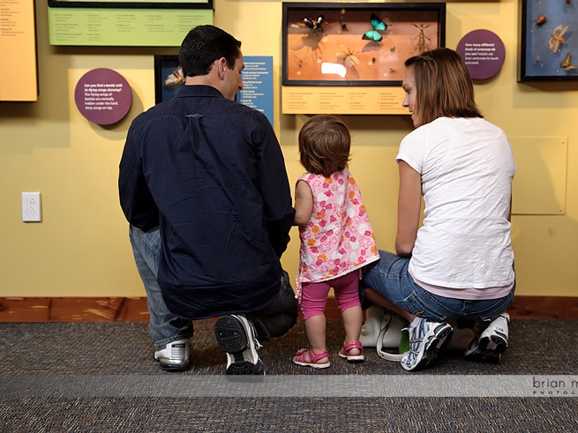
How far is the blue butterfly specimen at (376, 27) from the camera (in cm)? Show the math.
Edges: (375, 13), (364, 40)
Real size ≈ 11.3 cm
Size in pixels = √((375 - 364)² + (40 - 13)²) = 29 px
Focal length ≈ 720 px
Depth = focal length · real size / size in pixels = 720 · 11.3 / 29 = 280.6 cm
